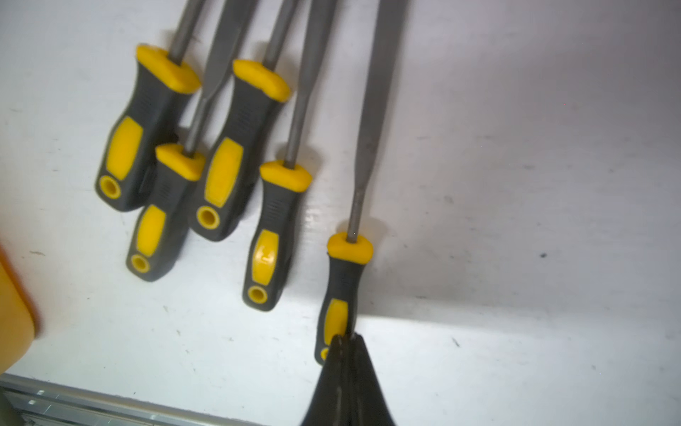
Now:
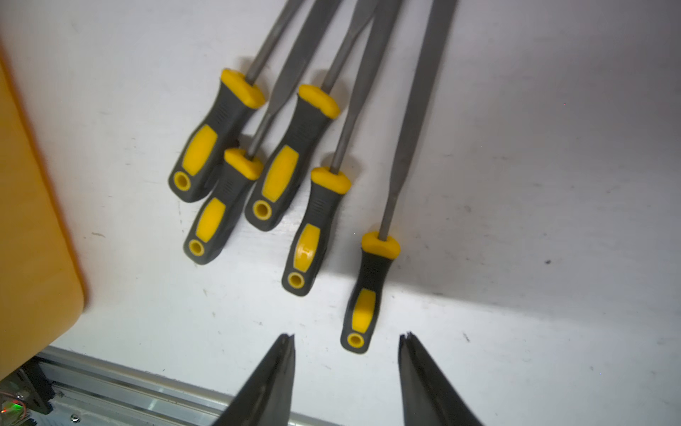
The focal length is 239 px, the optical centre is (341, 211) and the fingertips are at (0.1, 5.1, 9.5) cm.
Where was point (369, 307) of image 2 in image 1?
[341, 318]
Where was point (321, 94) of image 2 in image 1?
[262, 72]
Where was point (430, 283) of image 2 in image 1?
[412, 286]
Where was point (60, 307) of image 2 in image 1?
[7, 336]
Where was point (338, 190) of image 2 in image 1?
[295, 188]
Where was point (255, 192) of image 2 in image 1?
[198, 196]
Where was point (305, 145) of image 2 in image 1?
[251, 136]
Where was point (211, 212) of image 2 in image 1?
[150, 222]
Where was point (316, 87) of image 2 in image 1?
[256, 62]
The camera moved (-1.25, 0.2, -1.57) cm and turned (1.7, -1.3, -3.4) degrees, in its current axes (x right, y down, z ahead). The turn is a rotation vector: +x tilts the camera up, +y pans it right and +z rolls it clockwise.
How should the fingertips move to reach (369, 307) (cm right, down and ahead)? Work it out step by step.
In image 1: (341, 318)
Lens distortion: small
Corrected for the turn = (341, 318) rotated by (-1.7, 1.3, 3.4) degrees = (340, 327)
Parallax in x = 340 - 369 = -29 px
Pixels from centre = 340 - 341 = -1 px
Depth = (focal length * move right - pixels from centre * move ahead) / parallax = (239 * (-1.25) - (-1) * (-1.57)) / (-29) = (-298.75 - 1.57) / (-29) = -300.32 / (-29) = 10.4 cm
Right of the camera: about 1.2 cm
Down from the camera: about 3.9 cm
Offset = (right, down, depth) - fingertips = (1.2, 3.9, 10.4) - (0.1, 5.1, 9.5) = (1.1, -1.2, 0.9) cm
Between the fingers? maybe
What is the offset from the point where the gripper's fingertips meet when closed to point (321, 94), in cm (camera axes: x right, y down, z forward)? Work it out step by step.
In image 1: (262, 72)
Lens distortion: small
Corrected for the turn = (262, 72) rotated by (-1.7, 1.3, 3.4) degrees = (277, 78)
Parallax in x = 277 - 321 = -44 px
Pixels from centre = 277 - 341 = -64 px
Depth = (focal length * move right - pixels from centre * move ahead) / parallax = (239 * (-1.25) - (-64) * (-1.57)) / (-44) = (-298.75 - 100.48) / (-44) = -399.23 / (-44) = 9.1 cm
Right of the camera: about -0.7 cm
Down from the camera: about -4.1 cm
Offset = (right, down, depth) - fingertips = (-0.7, -4.1, 9.1) - (0.1, 5.1, 9.5) = (-0.8, -9.2, -0.4) cm
Between the fingers? no
